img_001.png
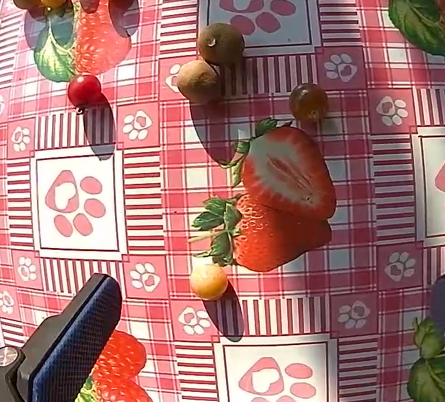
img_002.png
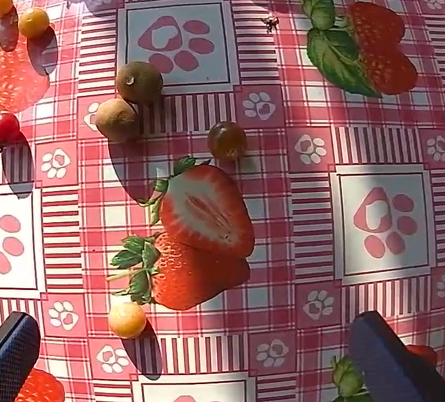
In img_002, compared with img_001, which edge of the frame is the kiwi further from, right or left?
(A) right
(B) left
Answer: A
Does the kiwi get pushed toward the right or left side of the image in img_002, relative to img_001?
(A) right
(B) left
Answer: B
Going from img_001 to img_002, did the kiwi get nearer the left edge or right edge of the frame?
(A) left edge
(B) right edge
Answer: A
